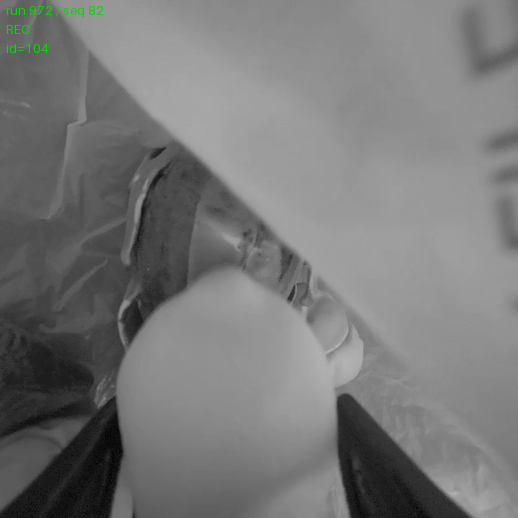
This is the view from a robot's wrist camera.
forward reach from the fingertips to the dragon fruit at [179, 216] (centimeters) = 5
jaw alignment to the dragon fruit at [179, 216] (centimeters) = left 2 / up 5
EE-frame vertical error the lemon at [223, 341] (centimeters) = up 3
